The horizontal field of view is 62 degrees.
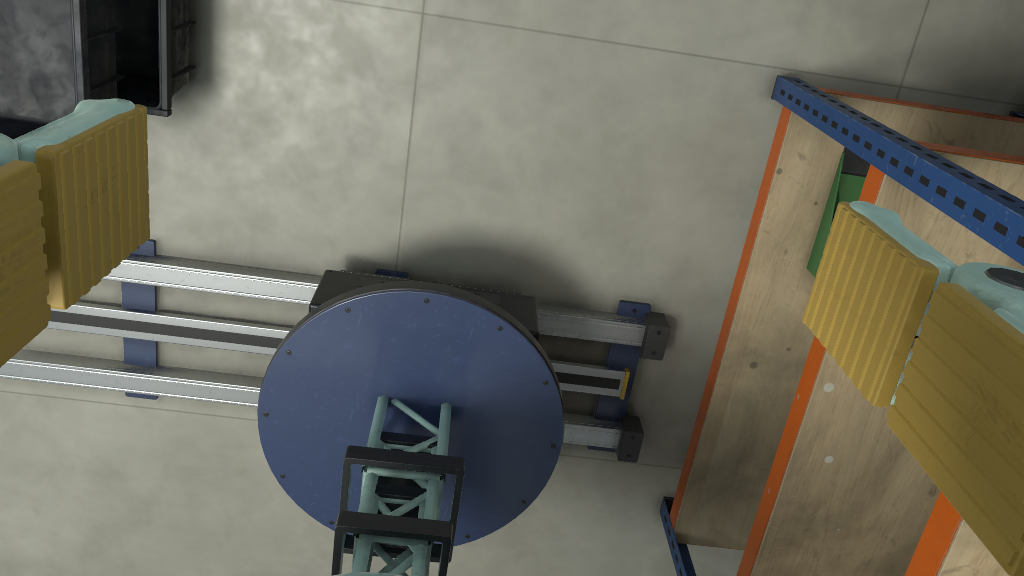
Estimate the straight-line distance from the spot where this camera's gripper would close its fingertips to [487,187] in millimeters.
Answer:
1296

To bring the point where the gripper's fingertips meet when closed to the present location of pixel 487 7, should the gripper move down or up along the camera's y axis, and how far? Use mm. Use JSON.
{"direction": "up", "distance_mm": 433}

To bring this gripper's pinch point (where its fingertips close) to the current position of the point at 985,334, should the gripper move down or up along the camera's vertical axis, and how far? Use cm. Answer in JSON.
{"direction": "down", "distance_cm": 2.2}

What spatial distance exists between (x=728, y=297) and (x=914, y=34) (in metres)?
0.534

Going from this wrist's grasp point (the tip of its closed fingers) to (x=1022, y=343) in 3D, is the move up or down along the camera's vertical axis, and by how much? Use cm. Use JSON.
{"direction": "down", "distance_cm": 2.3}

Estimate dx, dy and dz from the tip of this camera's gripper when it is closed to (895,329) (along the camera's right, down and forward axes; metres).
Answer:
(0.082, 0.023, -0.026)

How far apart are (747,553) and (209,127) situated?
1098 mm

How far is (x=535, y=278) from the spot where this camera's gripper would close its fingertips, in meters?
1.358

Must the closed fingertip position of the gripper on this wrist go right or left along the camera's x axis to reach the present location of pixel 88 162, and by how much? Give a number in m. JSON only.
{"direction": "left", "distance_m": 0.078}

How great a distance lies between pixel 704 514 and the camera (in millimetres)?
1655

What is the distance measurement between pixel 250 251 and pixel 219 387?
0.269 meters

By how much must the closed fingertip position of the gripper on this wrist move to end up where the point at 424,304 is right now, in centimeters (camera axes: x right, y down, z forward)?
(-12.7, 3.9, 108.7)

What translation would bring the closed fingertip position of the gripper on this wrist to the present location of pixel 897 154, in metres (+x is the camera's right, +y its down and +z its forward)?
(0.451, -0.141, 0.793)

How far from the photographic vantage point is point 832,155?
54.04 inches

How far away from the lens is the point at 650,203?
1.504 metres

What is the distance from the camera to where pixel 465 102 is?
4.677 feet

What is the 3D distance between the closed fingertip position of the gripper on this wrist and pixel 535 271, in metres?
1.352

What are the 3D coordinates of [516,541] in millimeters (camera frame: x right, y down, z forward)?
(9, 532, 1798)

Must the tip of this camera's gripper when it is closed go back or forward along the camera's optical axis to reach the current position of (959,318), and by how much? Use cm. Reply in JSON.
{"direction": "back", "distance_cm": 4.7}

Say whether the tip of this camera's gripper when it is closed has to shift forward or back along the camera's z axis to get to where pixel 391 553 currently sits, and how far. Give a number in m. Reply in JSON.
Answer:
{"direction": "forward", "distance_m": 1.017}
